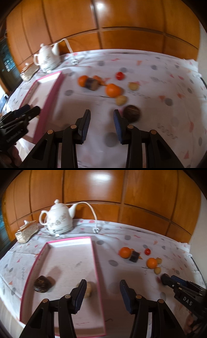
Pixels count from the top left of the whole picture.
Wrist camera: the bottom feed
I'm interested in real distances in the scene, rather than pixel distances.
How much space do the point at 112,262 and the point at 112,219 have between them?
339 millimetres

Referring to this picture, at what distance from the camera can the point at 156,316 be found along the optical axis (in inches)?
1.90

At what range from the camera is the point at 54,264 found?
8.43 inches

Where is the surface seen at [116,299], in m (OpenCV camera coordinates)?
(0.030, 0.087, 0.157)

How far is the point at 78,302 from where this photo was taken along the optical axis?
76 mm

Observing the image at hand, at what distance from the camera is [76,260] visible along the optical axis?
0.231m

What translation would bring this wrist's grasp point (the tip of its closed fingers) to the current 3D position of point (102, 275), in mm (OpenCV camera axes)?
(0, 5, 71)

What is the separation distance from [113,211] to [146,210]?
0.705 feet

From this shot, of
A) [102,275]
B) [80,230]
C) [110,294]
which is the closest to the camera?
[110,294]

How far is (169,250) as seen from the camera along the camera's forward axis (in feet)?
1.134

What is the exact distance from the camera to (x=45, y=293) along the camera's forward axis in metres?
0.144

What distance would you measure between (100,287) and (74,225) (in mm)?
424

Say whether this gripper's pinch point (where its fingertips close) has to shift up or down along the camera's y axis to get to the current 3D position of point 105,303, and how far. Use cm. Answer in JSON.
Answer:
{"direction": "down", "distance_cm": 5.7}

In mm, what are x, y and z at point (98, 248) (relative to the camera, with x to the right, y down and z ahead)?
(-16, -41, 283)

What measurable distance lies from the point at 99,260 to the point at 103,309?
0.141 metres

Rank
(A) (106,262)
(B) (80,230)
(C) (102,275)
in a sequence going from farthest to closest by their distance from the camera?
(B) (80,230) > (A) (106,262) > (C) (102,275)

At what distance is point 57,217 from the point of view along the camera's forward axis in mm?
294

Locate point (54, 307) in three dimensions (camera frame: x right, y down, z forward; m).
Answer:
(-0.051, 0.050, 0.061)

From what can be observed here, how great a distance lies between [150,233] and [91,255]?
1.463 feet

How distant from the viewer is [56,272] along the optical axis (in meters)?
0.193

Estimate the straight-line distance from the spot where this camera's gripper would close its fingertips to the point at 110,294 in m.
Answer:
0.058

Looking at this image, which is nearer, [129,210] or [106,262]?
[106,262]

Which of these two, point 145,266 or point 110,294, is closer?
point 110,294

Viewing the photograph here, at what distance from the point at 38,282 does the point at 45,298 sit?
41 mm

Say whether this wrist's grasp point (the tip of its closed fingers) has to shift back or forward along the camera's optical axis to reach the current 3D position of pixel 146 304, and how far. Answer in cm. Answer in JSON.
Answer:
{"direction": "back", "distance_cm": 7.1}

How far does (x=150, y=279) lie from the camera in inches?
8.07

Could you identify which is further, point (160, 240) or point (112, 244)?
point (160, 240)
